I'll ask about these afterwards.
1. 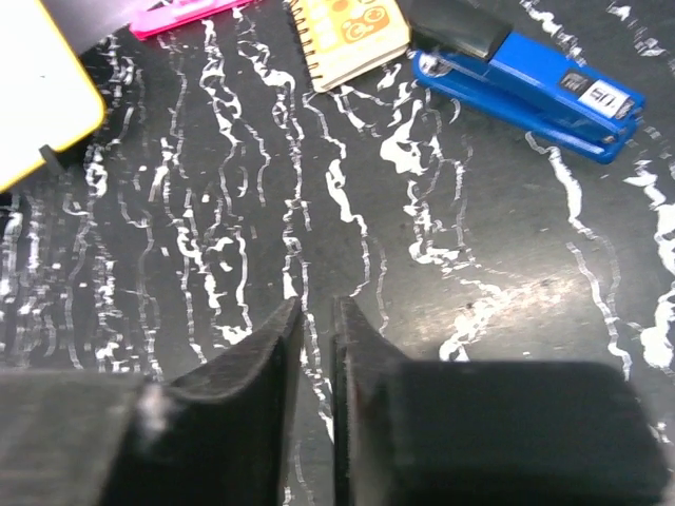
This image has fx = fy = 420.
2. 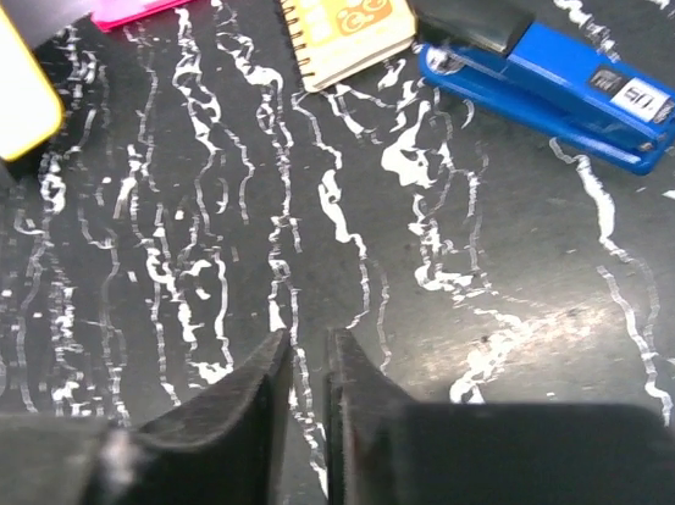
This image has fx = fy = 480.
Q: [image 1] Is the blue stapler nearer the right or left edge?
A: right
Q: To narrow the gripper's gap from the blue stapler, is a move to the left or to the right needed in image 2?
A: right
